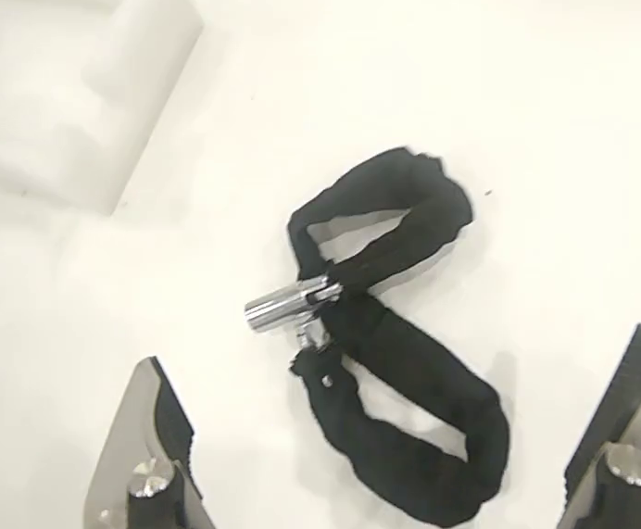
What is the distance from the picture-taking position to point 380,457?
0.203 meters

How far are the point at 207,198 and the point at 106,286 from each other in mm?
86

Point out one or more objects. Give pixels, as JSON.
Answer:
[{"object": "loose chain lock", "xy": [371, 321]}]

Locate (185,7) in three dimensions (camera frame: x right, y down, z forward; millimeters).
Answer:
(-89, -173, 332)

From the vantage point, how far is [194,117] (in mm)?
324

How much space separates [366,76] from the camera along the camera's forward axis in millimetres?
306

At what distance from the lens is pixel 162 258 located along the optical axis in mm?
296

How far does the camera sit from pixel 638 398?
3.07 inches

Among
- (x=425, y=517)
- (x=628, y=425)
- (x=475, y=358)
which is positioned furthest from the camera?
(x=475, y=358)

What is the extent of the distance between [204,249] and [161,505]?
0.225m

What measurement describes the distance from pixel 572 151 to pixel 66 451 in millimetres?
358

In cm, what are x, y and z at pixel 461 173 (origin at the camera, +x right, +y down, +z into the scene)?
(8.8, -5.5, 27.1)

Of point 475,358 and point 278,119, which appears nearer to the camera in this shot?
point 475,358

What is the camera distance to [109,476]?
3.39 inches

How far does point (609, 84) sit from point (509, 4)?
87mm

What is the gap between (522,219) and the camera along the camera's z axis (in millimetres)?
254

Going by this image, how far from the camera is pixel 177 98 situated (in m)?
0.332

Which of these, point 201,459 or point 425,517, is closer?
point 425,517
